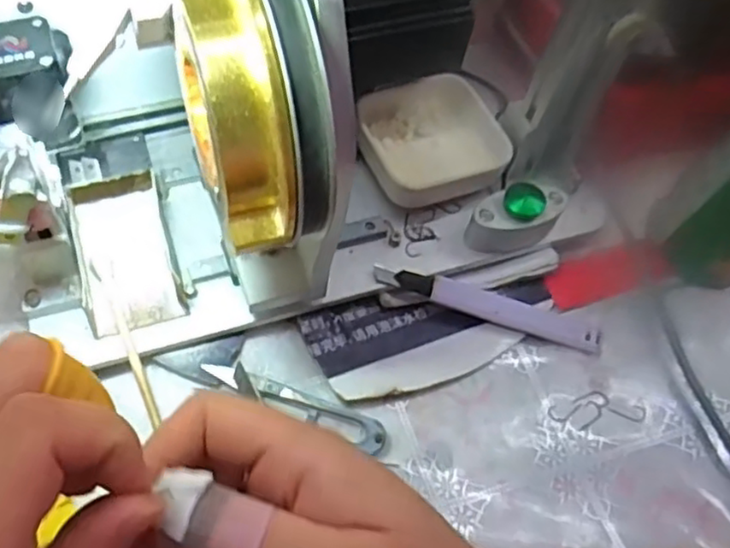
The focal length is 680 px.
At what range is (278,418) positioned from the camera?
201 millimetres

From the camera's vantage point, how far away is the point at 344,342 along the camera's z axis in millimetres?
380

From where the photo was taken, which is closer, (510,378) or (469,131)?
(510,378)

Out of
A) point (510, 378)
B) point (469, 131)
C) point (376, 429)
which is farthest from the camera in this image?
point (469, 131)

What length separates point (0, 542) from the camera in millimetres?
140

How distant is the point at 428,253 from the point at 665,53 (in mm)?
184

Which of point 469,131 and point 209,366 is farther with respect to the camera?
point 469,131

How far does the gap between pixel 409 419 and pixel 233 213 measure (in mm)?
168

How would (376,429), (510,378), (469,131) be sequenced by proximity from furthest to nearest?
(469,131), (510,378), (376,429)

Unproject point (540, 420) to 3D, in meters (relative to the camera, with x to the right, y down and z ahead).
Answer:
(0.095, 0.080, 0.382)

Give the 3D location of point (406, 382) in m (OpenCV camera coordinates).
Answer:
(0.022, 0.059, 0.373)

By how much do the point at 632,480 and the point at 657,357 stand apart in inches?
3.04

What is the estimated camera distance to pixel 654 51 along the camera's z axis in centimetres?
42.5

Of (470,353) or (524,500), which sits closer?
(524,500)

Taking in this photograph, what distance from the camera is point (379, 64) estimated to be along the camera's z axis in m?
0.379

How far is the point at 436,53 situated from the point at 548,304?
161mm

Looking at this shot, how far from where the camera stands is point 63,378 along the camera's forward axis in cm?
16.4

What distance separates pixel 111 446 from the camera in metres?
0.160

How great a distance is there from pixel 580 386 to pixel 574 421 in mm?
21

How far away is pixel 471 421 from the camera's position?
376 millimetres

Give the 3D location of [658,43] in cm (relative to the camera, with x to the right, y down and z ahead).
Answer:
(17.2, -13.6, 42.1)

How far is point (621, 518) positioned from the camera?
1.178 feet

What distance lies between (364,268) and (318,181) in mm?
144
